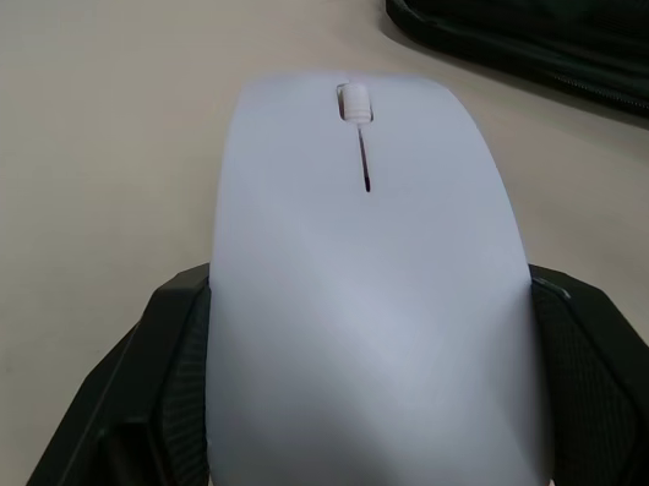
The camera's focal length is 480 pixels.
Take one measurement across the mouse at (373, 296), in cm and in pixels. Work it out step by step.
True size: about 5.3 cm
Edges: (212, 296), (529, 296)
Size in pixels = 529 - 212 = 317 px
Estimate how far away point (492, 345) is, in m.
0.075
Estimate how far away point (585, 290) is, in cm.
7.6
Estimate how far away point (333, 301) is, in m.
0.075
